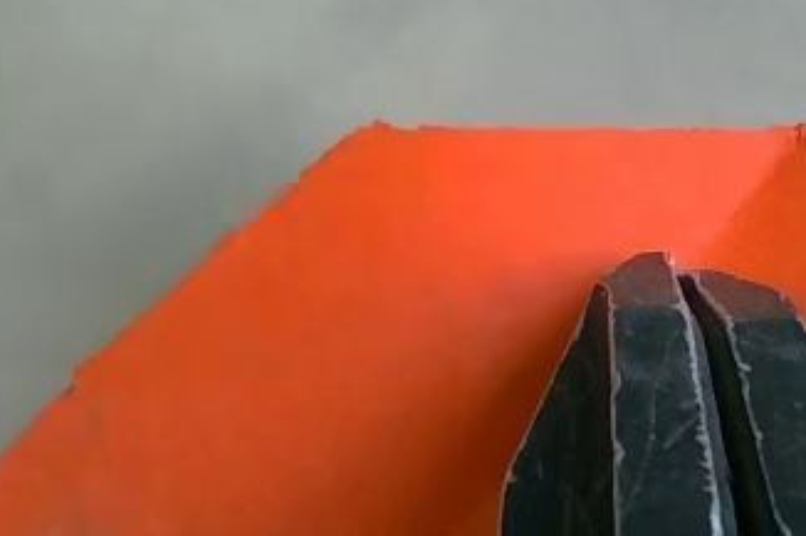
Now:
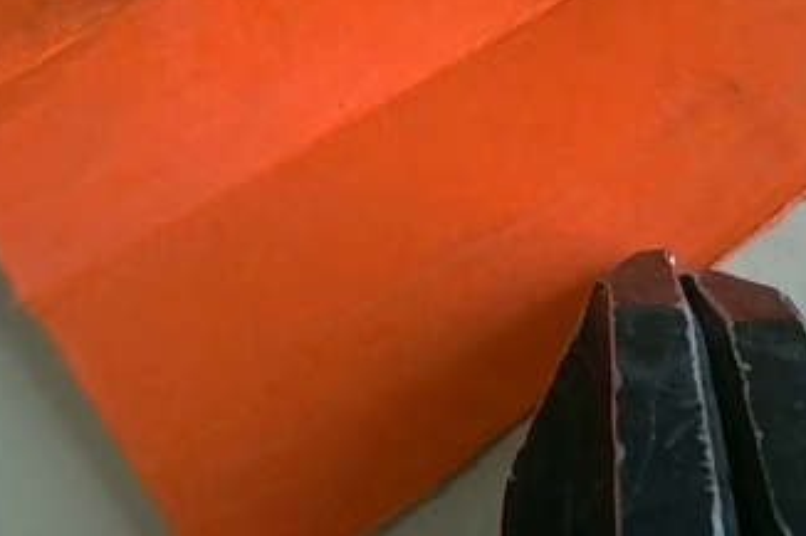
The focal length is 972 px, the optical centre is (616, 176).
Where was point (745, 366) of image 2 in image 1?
on the gripper
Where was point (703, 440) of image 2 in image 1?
on the gripper
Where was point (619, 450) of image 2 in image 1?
on the gripper
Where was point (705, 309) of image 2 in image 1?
on the gripper
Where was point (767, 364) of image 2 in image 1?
on the gripper
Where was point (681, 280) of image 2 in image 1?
on the gripper
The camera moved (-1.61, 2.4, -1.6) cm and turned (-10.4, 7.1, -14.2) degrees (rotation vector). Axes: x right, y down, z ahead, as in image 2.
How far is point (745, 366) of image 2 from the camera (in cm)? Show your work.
Match in image 1: it moves with the camera, so can't triangulate
Estimated depth ≈ 7.2 cm
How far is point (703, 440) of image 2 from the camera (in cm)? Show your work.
Match in image 1: it moves with the camera, so can't triangulate
Estimated depth ≈ 6.6 cm
